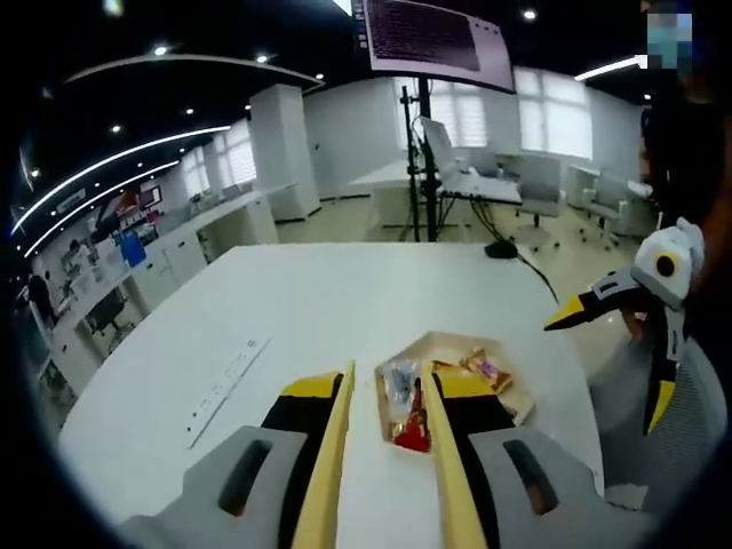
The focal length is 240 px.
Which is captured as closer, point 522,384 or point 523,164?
point 522,384

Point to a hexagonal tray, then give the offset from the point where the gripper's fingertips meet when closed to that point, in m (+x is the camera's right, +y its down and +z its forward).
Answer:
[520, 400], offset (0.183, 0.120, 0.123)

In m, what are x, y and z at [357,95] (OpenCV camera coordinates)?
(-0.506, -3.342, 3.709)

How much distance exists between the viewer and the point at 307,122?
413.9 cm

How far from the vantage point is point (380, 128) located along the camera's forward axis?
12.936 ft

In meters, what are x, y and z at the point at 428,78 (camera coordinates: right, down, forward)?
(0.137, -0.596, 0.564)

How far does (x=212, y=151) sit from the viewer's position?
438.3cm

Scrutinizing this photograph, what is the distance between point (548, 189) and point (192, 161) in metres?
7.429

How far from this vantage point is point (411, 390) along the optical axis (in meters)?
0.291

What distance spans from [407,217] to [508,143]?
2.840 metres

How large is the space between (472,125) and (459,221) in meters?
2.290

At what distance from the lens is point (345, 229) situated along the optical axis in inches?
131.25

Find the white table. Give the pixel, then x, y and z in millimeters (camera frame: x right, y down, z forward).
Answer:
[343,309], at (-85, 81, 503)

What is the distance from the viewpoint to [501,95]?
3.157m

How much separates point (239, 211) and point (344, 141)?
8.681 feet

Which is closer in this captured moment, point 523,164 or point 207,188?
point 523,164

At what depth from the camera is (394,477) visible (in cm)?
20.2

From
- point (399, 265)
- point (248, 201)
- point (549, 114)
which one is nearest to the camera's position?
point (399, 265)

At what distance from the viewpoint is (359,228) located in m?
3.292
